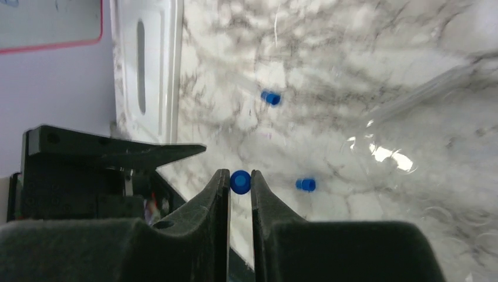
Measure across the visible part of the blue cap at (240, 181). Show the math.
Actual size ≈ 1.3 cm
Edge pixels: (240, 170), (240, 194)
Size in pixels = 194 - 170 = 24 px
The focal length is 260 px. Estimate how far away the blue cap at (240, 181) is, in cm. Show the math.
Depth = focal length × actual size / size in pixels = 260 × 1.3 / 24 = 14.1 cm
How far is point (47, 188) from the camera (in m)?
0.173
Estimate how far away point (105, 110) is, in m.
0.718
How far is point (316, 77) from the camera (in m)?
0.231
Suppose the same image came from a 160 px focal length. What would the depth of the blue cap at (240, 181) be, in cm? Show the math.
Depth = focal length × actual size / size in pixels = 160 × 1.3 / 24 = 8.7 cm
